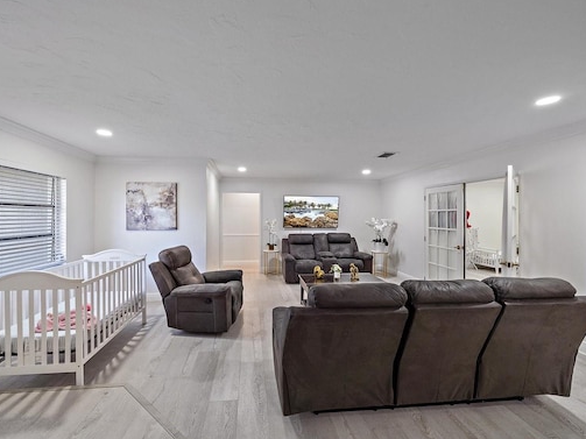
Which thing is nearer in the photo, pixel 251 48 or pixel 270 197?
pixel 251 48

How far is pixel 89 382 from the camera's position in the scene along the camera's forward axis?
2.40 meters

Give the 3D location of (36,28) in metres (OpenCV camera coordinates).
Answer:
(-1.31, -0.97, 1.41)

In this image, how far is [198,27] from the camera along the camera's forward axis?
4.73 ft

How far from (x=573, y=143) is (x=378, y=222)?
427cm

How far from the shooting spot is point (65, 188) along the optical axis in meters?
3.83

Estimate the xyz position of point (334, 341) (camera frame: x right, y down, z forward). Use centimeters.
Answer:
(26, 78, 189)

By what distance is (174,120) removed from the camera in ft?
9.32

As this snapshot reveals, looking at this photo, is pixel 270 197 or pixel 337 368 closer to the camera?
pixel 337 368

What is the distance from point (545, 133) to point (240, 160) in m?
3.99

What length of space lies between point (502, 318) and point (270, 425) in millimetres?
1692

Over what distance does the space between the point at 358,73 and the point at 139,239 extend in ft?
13.7

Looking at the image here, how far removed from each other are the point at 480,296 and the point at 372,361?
83 centimetres

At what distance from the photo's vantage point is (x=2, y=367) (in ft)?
7.37

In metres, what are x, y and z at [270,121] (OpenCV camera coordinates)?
(-0.23, -0.99, 2.92)

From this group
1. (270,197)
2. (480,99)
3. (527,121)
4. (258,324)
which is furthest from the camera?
(270,197)

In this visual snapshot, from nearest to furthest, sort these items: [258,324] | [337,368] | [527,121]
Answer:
[337,368] < [527,121] < [258,324]

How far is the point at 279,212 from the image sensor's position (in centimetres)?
739

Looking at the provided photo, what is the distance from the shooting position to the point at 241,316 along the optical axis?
160 inches

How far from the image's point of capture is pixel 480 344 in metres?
2.06

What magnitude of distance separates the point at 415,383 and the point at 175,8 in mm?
2657

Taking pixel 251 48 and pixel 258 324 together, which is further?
pixel 258 324

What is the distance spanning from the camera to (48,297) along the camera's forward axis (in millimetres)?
3271
